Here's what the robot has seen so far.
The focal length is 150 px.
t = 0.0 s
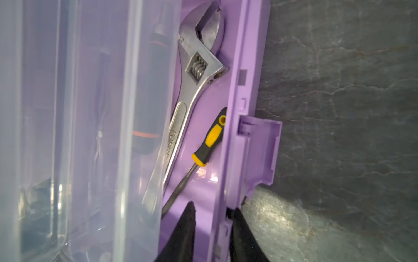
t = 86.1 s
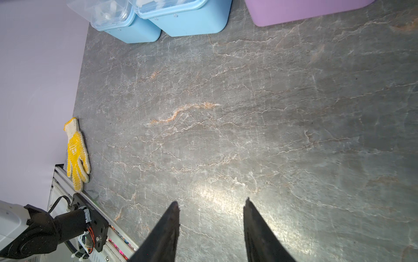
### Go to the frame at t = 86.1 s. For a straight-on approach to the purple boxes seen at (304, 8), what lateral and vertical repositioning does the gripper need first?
right 11.4 cm and up 12.8 cm

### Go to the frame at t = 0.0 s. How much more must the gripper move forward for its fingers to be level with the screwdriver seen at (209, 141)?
5.2 cm

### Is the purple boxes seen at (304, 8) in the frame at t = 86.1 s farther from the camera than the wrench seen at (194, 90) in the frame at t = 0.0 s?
yep

